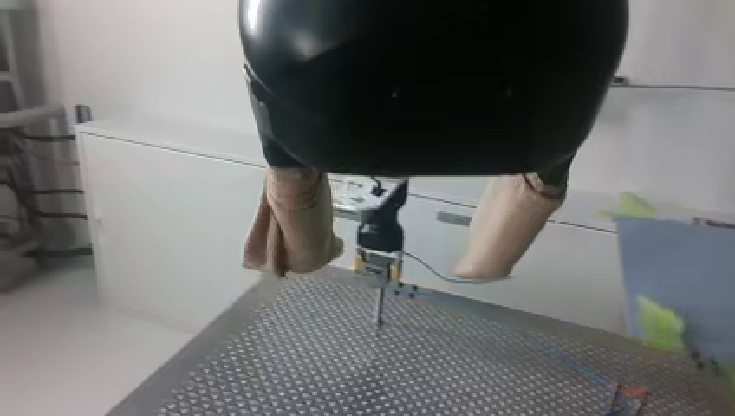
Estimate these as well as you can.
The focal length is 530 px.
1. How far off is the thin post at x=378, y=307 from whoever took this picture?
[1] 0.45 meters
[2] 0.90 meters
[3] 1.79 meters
[2] 0.90 meters
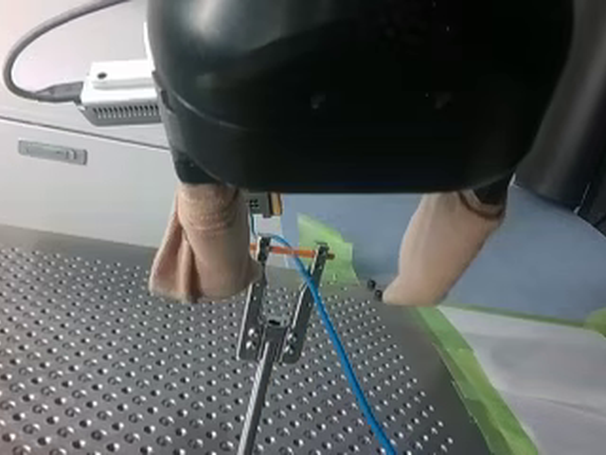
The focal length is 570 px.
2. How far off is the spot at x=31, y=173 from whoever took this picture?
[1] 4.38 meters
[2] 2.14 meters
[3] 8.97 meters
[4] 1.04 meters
[4] 1.04 meters
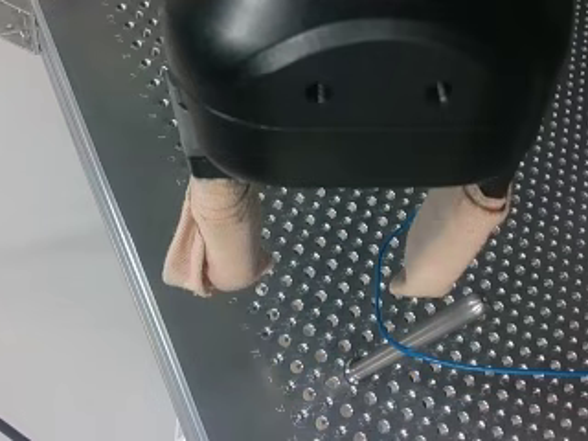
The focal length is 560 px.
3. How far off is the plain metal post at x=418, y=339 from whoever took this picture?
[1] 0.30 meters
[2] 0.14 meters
[1] 0.30 meters
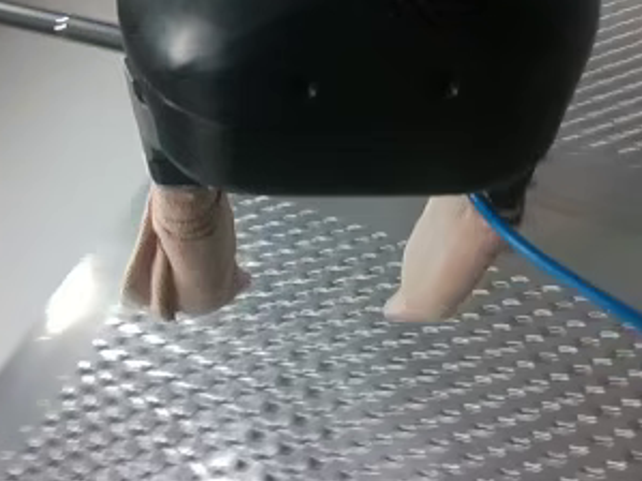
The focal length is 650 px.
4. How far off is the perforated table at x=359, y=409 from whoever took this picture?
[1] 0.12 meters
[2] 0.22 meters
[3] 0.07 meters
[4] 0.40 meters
[4] 0.40 meters
